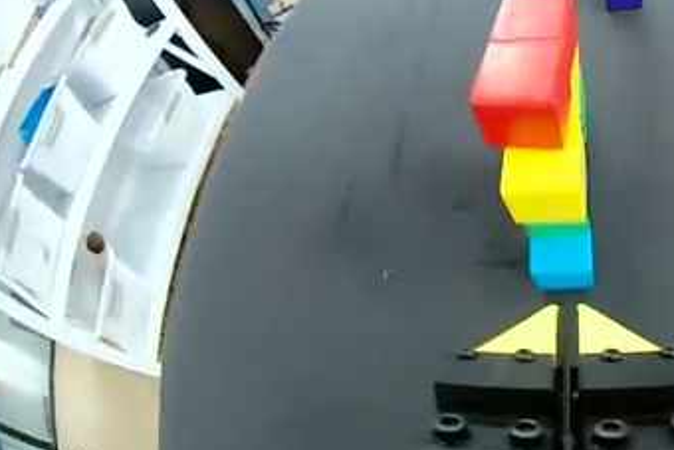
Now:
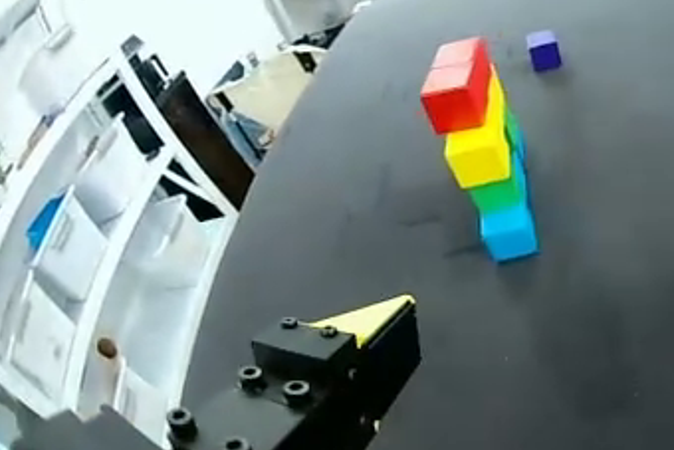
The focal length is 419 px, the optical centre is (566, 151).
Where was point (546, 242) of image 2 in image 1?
[602, 272]
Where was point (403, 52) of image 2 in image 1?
out of view
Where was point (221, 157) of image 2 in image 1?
[226, 25]
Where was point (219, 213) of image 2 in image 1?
[218, 85]
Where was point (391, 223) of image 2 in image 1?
[407, 202]
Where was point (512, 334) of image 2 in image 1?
hidden
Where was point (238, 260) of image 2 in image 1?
[223, 210]
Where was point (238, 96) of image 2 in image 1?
out of view
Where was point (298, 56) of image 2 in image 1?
out of view
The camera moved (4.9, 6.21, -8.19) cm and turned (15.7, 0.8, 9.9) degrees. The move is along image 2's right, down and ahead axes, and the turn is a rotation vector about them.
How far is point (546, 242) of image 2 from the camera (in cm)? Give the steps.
Match in image 1: (602, 272)
Lens distortion: small
Without the rotation = (602, 272) rotated by (-15.7, -0.8, -9.9) degrees = (634, 401)
Disparity in y = 401 − 242 = 159 px
Pixels from centre = 401 − 151 = 250 px
Depth = (focal length × move down − pixels from centre × move ahead) / disparity = (419 × 6.21 − 250 × (-8.19)) / 159 = (2601.99 − (-2047.5)) / 159 = 4649.49 / 159 = 29.2 cm
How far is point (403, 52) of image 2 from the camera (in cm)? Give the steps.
Match in image 1: out of view, so can't triangulate
Depth by eye ≈ 56.0 cm
